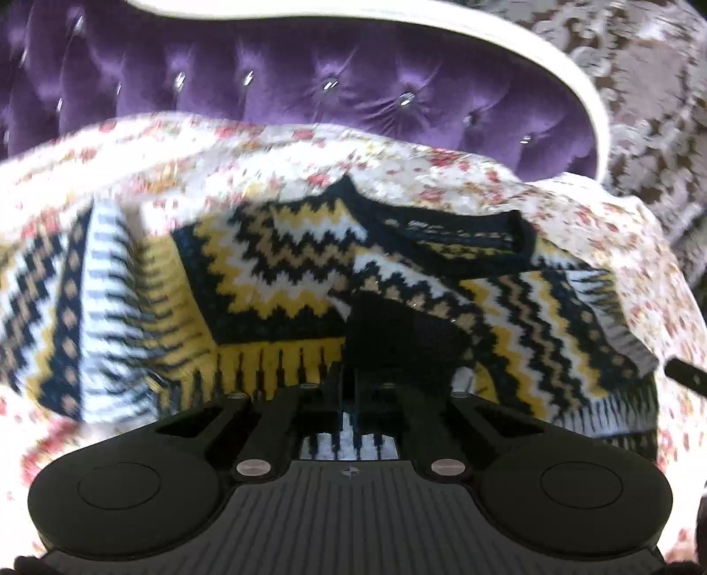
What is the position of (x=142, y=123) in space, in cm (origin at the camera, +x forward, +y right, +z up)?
(28.8, -23.9, 20.0)

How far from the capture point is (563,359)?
0.201m

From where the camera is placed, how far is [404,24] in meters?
0.281

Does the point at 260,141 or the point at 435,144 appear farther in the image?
the point at 435,144

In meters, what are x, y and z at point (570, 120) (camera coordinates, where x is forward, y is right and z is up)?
(0.345, 0.318, 0.251)

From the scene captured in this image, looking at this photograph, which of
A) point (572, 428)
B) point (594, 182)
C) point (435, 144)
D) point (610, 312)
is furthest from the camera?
point (594, 182)

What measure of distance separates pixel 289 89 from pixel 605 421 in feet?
1.474

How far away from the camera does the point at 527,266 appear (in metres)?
0.257

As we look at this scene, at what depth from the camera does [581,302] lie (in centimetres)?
23.9

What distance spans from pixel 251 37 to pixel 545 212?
408 mm

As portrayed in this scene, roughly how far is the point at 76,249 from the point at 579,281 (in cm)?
39.1

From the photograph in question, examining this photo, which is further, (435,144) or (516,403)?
(435,144)

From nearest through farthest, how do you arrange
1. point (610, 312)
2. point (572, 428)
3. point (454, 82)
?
point (572, 428), point (610, 312), point (454, 82)

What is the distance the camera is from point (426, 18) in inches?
10.89

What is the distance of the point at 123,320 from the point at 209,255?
75 millimetres

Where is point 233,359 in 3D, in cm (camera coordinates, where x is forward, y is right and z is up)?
(16.4, -6.1, -3.4)

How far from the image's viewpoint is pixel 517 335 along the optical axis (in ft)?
0.682

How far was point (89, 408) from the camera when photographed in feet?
0.402

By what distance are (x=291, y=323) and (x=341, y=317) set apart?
0.098ft

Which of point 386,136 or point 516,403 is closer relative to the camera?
point 516,403

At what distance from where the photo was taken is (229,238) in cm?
21.3

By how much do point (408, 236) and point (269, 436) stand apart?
0.674 feet

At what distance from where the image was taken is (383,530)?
4.5 centimetres
